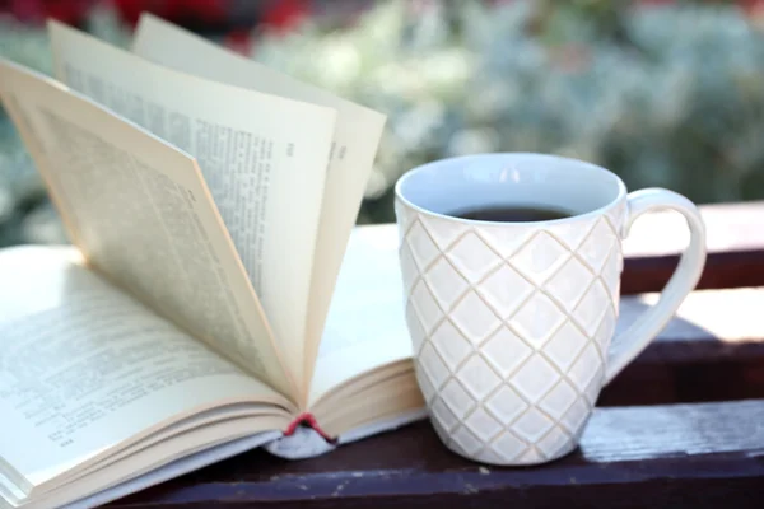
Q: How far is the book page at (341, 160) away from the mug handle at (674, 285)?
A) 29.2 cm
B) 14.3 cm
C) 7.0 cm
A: B) 14.3 cm
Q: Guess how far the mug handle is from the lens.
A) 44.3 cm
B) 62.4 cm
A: B) 62.4 cm
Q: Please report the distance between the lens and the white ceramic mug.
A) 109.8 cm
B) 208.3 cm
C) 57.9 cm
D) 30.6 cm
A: C) 57.9 cm
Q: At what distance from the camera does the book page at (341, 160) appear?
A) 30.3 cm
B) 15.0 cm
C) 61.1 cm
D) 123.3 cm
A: C) 61.1 cm
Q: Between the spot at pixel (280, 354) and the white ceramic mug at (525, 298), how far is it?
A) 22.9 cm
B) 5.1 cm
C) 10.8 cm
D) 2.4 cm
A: C) 10.8 cm
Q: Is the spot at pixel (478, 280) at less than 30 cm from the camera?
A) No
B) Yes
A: A) No
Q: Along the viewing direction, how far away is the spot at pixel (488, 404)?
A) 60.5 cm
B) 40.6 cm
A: A) 60.5 cm
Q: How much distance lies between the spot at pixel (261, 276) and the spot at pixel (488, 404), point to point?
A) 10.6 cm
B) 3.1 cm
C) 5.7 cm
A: A) 10.6 cm
